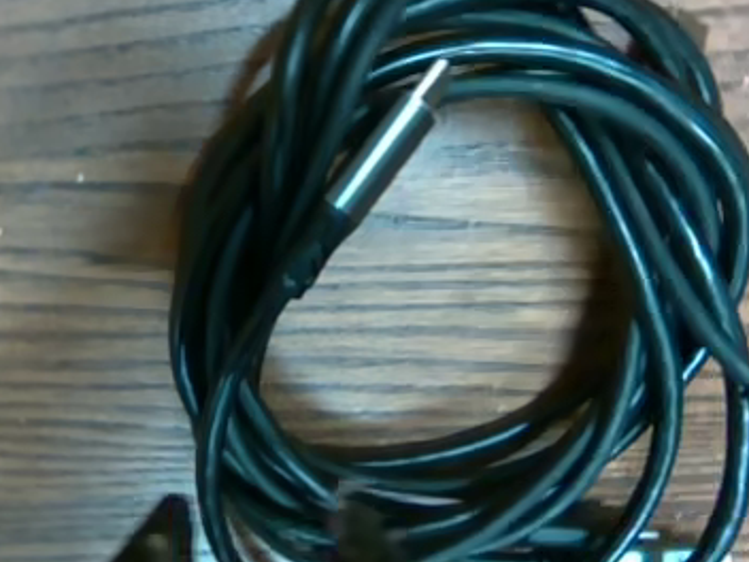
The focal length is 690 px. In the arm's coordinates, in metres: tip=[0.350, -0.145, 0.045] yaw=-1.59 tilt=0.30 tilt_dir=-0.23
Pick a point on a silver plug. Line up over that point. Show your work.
Silver plug: pixel (388, 126)
Where the gripper would land: (254, 430)
Error right in the image: about 0.021 m
Error up in the image: about 0.056 m
Image right, in the arm's axes = (cos(yaw), sin(yaw)) = (cos(-1.59), sin(-1.59)) = (-0.019, -1.000)
Image up, in the arm's axes = (-sin(yaw), cos(yaw)) = (1.000, -0.019)
Move = error right * image right + error up * image up = 0.021 * (-0.019, -1.000) + 0.056 * (1.000, -0.019) = (0.056, -0.022) m
Goal = tip + move = (0.350, -0.145) + (0.056, -0.022) = (0.406, -0.167) m
Distance to move = sqrt(0.056^2 + (-0.022)^2) = 0.060 m
Lined up already (within 0.02 m)? 0.060 >= 0.02, so no
